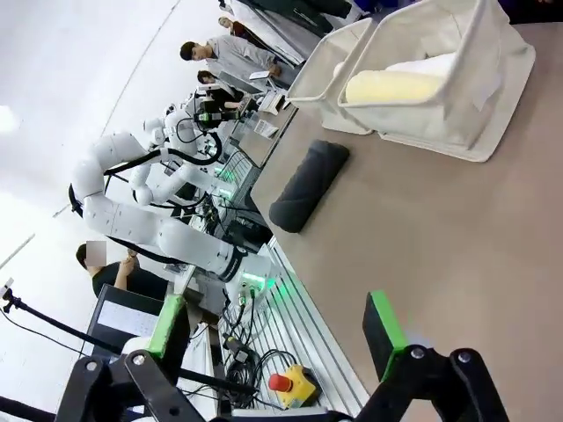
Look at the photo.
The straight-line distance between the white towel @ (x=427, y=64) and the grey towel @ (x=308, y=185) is 340 mm.
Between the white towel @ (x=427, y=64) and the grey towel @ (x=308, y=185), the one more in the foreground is the white towel.
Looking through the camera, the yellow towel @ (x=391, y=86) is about 402 mm away.
